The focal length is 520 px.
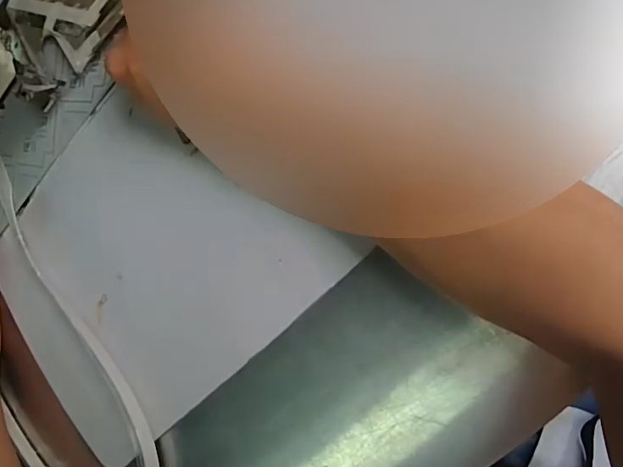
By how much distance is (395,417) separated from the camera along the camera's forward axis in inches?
19.77

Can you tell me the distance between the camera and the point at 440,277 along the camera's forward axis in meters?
0.24

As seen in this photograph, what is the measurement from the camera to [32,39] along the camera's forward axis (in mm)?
373

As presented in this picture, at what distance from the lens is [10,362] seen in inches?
16.83

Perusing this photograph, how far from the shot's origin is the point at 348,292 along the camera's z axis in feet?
1.51
